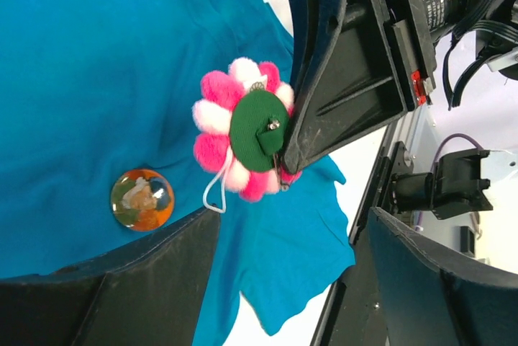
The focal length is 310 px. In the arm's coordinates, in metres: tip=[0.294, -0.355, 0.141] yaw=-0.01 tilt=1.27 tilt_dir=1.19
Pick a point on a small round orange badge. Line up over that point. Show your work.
Small round orange badge: pixel (142, 192)
Going straight down, the gripper lands at: (168, 222)
Offset right in the image: about -0.022 m
Offset up in the image: about 0.019 m
Image right, in the arm's axes = (cos(yaw), sin(yaw)) = (cos(-0.01), sin(-0.01)) = (1.000, -0.010)
Image up, in the arm's axes = (-sin(yaw), cos(yaw)) = (0.010, 1.000)
Move = offset right * image right + offset up * image up = -0.022 * (1.000, -0.010) + 0.019 * (0.010, 1.000) = (-0.022, 0.019) m
Goal = tip + move = (0.294, -0.355) + (-0.022, 0.019) = (0.272, -0.336) m
Length of the move = sqrt((-0.022)^2 + 0.019^2) = 0.029 m
Lined up already (within 0.02 m)? 0.029 >= 0.02, so no
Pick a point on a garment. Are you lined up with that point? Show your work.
Garment: pixel (106, 61)
Going straight down, the gripper lands at: (168, 222)
Offset right in the image: about -0.055 m
Offset up in the image: about 0.103 m
Image right, in the arm's axes = (cos(yaw), sin(yaw)) = (cos(-0.01), sin(-0.01)) = (1.000, -0.010)
Image up, in the arm's axes = (-sin(yaw), cos(yaw)) = (0.010, 1.000)
Move = offset right * image right + offset up * image up = -0.055 * (1.000, -0.010) + 0.103 * (0.010, 1.000) = (-0.054, 0.104) m
Goal = tip + move = (0.294, -0.355) + (-0.054, 0.104) = (0.240, -0.251) m
Length of the move = sqrt((-0.054)^2 + 0.104^2) = 0.117 m
Lined up (within 0.02 m)? 0.117 >= 0.02, so no
